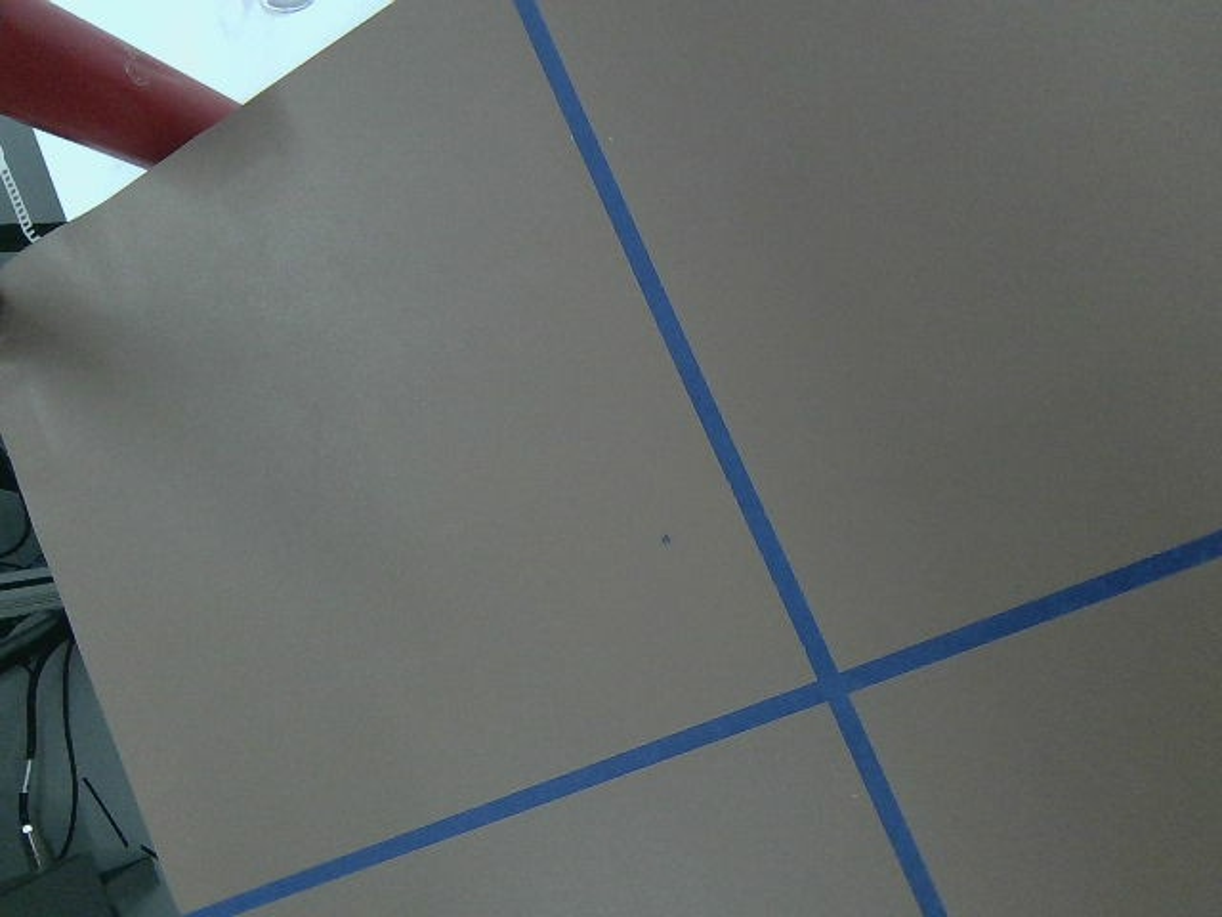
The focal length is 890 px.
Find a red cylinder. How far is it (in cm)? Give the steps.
Position in the image: (96, 104)
Endpoints: (73, 143), (125, 43)
Size in pixels = √((125 - 73)² + (143 - 43)²) = 113 px
True size ≈ 6.0 cm
Depth = focal length × true size / size in pixels = 890 × 6.0 / 113 = 47.3 cm
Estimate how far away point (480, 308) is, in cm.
45.2
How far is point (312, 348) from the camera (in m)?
0.480
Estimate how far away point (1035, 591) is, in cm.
38.2
